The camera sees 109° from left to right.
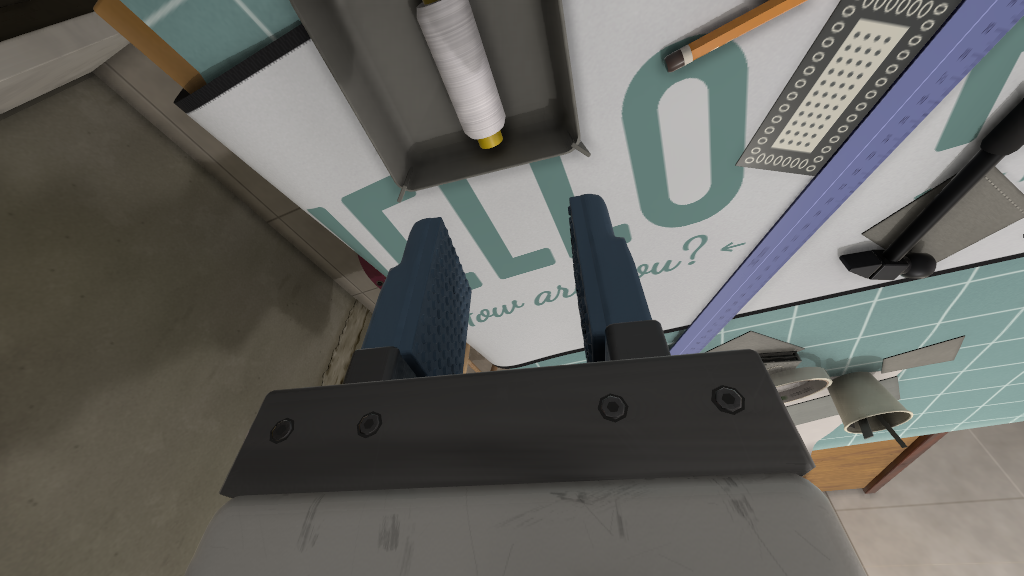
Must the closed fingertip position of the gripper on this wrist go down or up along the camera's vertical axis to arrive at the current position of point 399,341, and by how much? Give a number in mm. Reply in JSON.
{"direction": "down", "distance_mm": 26}

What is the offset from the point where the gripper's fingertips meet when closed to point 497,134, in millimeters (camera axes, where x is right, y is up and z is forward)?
(-8, 61, 49)

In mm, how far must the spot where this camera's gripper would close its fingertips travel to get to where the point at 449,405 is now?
74

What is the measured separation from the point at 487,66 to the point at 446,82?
0.019m

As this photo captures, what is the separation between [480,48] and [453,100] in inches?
0.93

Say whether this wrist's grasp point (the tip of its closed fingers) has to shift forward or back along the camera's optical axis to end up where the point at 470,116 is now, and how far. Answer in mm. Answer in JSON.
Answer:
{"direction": "forward", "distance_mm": 36}

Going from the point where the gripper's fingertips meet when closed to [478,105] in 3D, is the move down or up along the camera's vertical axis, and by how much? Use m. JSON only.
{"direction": "up", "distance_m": 0.067}

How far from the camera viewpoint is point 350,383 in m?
0.075

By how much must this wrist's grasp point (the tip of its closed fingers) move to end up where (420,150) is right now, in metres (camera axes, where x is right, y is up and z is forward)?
(-0.051, 0.062, 0.072)

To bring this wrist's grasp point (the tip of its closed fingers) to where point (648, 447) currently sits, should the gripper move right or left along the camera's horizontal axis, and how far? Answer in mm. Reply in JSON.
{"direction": "right", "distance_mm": 20}

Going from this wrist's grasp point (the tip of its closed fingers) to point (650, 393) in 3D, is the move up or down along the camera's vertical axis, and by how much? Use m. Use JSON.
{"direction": "down", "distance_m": 0.031}

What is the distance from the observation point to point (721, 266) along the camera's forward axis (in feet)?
0.896

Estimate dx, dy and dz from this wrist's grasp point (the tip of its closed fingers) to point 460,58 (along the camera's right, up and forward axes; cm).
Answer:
(-2.2, 7.9, 1.9)

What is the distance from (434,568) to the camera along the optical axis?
50 millimetres

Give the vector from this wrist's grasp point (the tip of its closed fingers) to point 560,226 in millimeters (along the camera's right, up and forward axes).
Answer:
(32, 27, 115)

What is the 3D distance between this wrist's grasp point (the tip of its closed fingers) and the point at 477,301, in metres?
0.176

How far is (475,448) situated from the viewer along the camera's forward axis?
0.198 ft

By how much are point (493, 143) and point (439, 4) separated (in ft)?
0.193

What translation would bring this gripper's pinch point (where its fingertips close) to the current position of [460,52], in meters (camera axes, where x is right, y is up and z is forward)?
(-0.022, 0.081, 0.017)

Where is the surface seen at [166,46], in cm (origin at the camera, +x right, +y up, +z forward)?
(-16.1, 11.2, 17.1)
